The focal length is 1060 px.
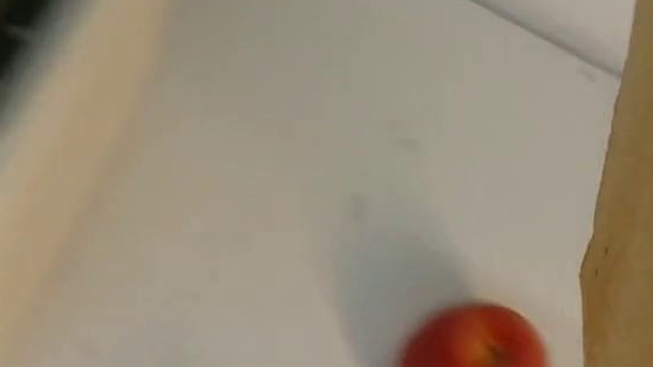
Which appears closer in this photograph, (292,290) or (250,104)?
(292,290)

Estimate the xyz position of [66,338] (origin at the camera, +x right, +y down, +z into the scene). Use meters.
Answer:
(-0.134, 0.080, 0.547)

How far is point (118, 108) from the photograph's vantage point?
0.576m

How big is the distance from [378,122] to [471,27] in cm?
11.3

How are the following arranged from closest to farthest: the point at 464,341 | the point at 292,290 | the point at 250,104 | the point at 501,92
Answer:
1. the point at 464,341
2. the point at 292,290
3. the point at 250,104
4. the point at 501,92

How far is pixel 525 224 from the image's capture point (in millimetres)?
655

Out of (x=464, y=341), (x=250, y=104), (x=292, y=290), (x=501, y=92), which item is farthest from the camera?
(x=501, y=92)

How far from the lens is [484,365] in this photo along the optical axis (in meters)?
0.517

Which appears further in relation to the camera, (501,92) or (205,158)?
(501,92)

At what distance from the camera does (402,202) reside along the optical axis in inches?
25.27

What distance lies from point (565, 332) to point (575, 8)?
0.233 meters

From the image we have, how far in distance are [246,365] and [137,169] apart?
0.132 meters

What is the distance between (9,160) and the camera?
412mm

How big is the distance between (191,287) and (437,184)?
0.560ft

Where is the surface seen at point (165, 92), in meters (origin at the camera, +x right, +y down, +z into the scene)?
(-0.096, -0.055, 0.642)

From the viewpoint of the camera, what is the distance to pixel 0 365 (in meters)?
0.532

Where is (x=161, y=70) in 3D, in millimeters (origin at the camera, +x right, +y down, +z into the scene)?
(-100, -68, 648)

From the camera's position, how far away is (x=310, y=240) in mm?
612

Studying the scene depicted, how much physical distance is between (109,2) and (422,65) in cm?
28.4

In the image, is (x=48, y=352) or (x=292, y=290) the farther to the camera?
(x=292, y=290)

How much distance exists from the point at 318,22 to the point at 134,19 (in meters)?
0.202

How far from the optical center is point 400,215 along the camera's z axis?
63.6 centimetres

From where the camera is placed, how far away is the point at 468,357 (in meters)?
0.517
